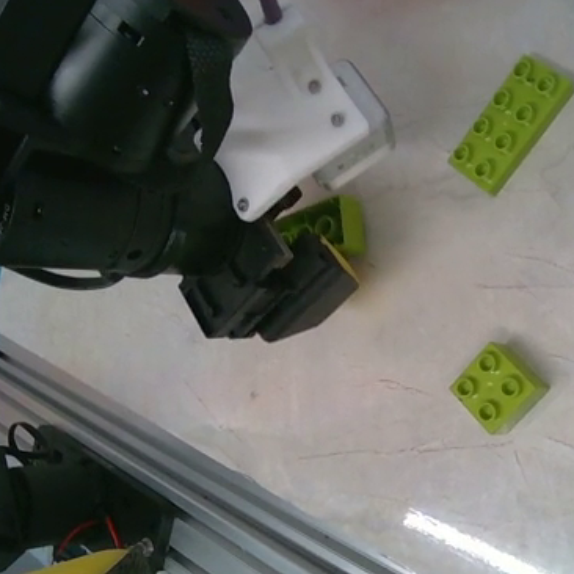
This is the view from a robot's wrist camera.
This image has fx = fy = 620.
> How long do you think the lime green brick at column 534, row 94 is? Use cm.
6.4
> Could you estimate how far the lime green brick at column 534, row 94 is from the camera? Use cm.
29.8
